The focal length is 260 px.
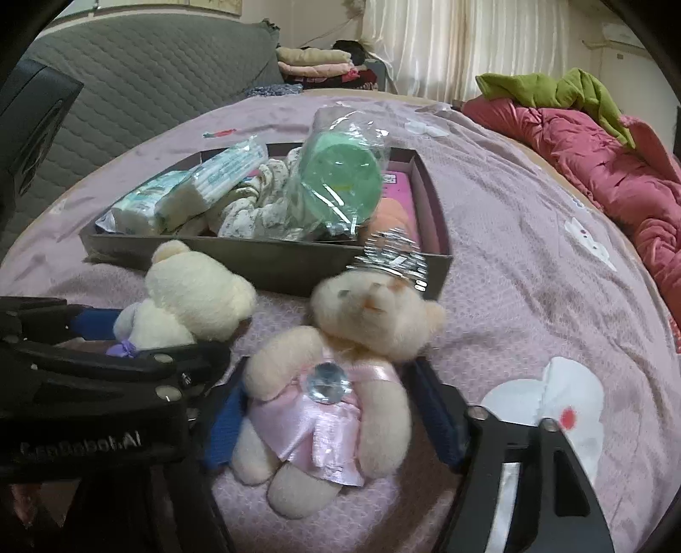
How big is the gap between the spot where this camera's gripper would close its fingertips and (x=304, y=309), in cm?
3.3

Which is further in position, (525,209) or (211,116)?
(211,116)

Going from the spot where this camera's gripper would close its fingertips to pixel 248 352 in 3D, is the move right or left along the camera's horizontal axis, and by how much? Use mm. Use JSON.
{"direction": "left", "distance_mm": 43}

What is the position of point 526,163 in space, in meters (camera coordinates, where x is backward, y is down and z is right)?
(-0.365, -0.250, 0.371)

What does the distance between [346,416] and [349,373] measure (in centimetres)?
1.6

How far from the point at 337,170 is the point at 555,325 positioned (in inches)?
6.93

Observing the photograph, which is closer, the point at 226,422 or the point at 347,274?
the point at 226,422

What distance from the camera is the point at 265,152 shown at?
0.169 metres

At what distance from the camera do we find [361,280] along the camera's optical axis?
98 mm

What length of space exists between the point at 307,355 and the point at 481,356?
84 millimetres

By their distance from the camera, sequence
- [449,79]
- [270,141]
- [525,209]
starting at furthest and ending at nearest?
[449,79]
[270,141]
[525,209]

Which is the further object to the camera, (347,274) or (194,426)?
(347,274)

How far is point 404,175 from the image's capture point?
27.5cm

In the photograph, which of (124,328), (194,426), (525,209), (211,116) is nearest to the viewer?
(194,426)

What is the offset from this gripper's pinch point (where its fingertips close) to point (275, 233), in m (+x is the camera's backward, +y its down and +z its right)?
(-0.003, -0.067, -0.033)

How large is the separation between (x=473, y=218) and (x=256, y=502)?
0.253 m

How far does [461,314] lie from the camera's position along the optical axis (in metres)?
0.133

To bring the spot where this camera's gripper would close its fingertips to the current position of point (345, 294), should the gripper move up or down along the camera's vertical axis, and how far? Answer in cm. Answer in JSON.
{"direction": "up", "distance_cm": 3.5}

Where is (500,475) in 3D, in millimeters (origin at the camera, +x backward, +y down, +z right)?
(-44, 47, 42)

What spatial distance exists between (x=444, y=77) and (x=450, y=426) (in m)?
2.911

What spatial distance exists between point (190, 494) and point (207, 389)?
0.194ft

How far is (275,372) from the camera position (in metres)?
0.087

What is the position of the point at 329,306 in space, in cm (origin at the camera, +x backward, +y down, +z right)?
(-9.8, 0.6, -0.3)

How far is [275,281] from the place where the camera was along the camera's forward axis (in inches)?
5.33

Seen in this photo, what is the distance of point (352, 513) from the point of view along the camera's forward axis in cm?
7.2

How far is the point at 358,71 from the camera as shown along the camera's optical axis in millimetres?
1452

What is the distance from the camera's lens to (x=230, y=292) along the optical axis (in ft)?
0.378
